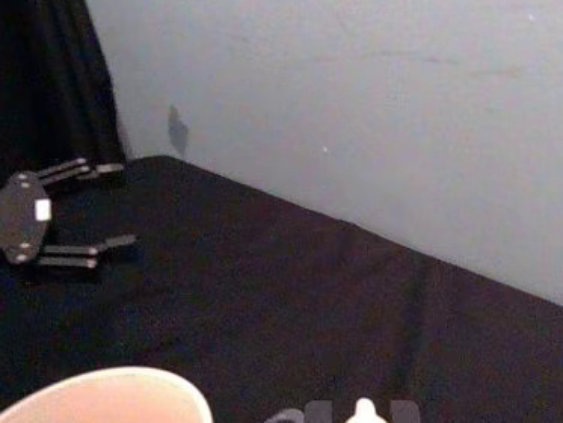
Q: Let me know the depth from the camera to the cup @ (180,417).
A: 32.1cm.
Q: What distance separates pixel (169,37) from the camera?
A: 79.4cm.
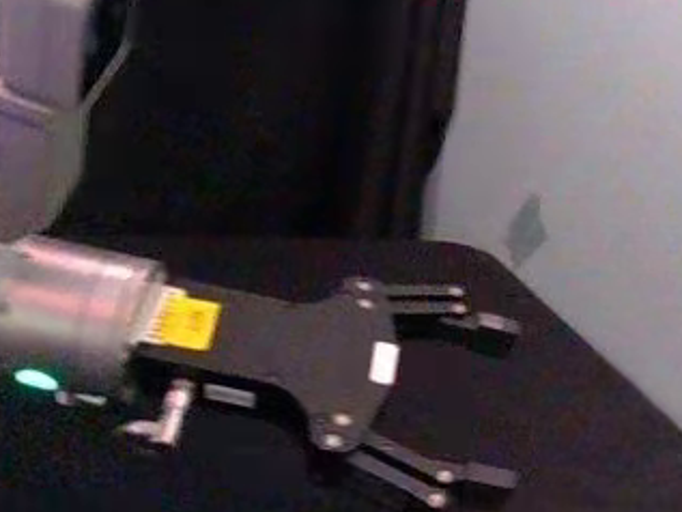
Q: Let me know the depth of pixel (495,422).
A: 54.6cm.
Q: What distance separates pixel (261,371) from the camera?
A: 31.7cm.
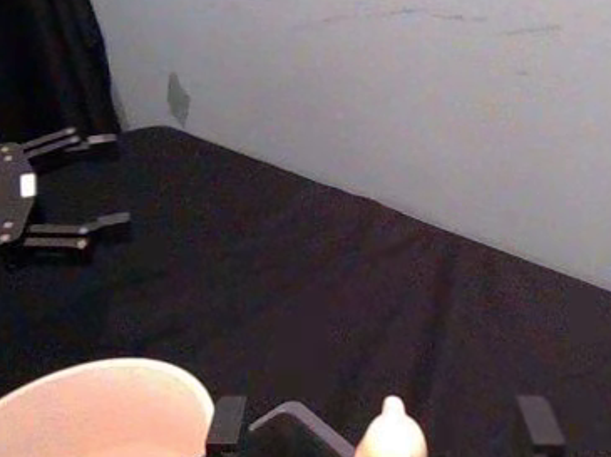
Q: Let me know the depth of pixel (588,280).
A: 45.9cm.
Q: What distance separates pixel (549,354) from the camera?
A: 38.9cm.
